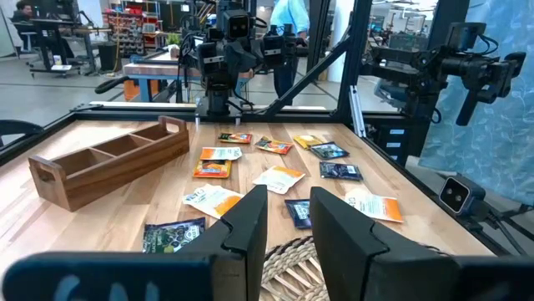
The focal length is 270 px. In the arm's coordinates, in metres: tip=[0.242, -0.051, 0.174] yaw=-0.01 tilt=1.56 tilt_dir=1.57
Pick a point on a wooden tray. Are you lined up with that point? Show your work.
Wooden tray: pixel (75, 178)
Going straight down, the gripper lands: below the image
Offset right in the image ≈ -0.268 m
Offset up in the image ≈ 0.231 m
Image right, in the arm's axes = (cos(yaw), sin(yaw)) = (cos(-0.01), sin(-0.01)) = (1.000, -0.010)
Image up, in the arm's axes = (-sin(yaw), cos(yaw)) = (0.010, 1.000)
Move = offset right · image right + offset up · image up = -0.268 · (1.000, -0.010) + 0.231 · (0.010, 1.000) = (-0.266, 0.234) m
Target = tip + move = (0.242, -0.051) + (-0.266, 0.234) = (-0.024, 0.183) m
Length of the move = √((-0.266)² + 0.234²) = 0.354 m
Lined up (within 0.02 m)? 0.354 ≥ 0.02, so no
